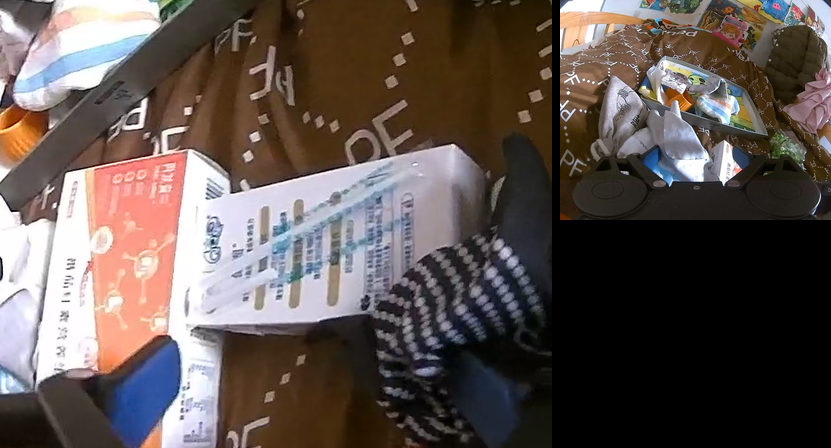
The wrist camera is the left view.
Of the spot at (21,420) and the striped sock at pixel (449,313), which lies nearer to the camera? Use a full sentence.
Between the spot at (21,420) and the striped sock at pixel (449,313), the one more in the foreground is the spot at (21,420).
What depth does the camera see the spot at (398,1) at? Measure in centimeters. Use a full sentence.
The spot at (398,1) has a depth from the camera of 21.6 centimeters.
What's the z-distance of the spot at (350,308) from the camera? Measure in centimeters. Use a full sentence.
From the lens, the spot at (350,308) is about 17.3 centimeters away.
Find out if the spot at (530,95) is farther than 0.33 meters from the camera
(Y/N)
N
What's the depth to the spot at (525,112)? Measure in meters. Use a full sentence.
The spot at (525,112) is at a depth of 0.172 meters.
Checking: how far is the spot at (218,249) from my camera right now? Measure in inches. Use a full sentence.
The spot at (218,249) appears at a camera distance of 8.6 inches.
